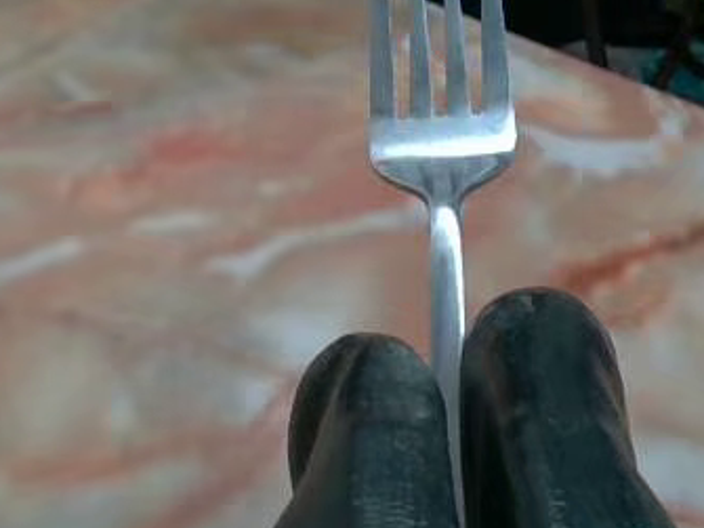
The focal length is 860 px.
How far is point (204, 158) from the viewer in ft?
0.93

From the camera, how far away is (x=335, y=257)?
234mm

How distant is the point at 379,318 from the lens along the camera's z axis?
8.28 inches

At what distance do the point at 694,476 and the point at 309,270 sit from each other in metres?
0.11

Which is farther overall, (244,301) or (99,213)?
(99,213)

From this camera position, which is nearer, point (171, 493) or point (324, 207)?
point (171, 493)

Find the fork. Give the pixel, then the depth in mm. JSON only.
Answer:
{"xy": [444, 146], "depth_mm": 141}

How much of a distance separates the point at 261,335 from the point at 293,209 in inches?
2.38

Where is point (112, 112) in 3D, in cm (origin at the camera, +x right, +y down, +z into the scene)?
(-8.6, -5.4, 31.6)

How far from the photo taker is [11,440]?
178mm

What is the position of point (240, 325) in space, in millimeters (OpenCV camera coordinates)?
(-27, 16, 210)

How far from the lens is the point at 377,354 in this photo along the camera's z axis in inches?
3.40

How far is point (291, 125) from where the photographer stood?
305 millimetres

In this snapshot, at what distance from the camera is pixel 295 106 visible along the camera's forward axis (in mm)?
319

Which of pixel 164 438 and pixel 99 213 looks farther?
pixel 99 213

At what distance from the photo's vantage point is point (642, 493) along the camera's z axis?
0.07m

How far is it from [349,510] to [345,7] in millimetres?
377
